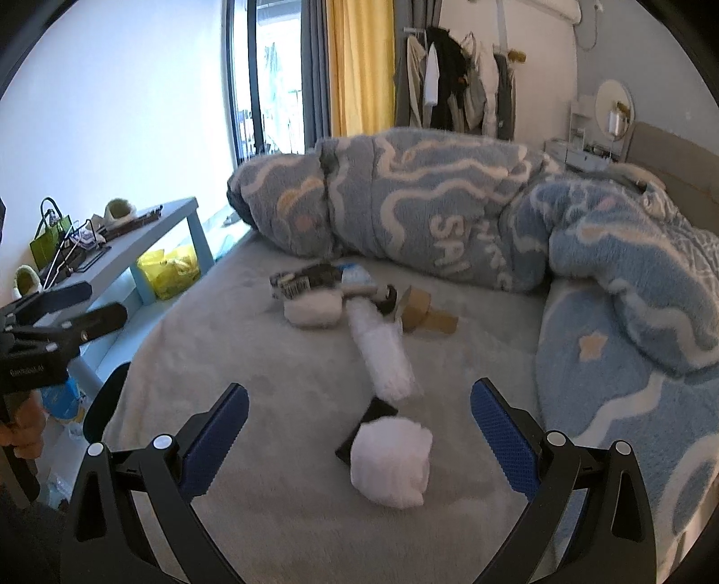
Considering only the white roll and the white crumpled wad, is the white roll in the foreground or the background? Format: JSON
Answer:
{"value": "the background"}
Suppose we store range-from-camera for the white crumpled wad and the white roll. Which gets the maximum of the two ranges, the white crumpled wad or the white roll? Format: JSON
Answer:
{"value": "the white roll"}
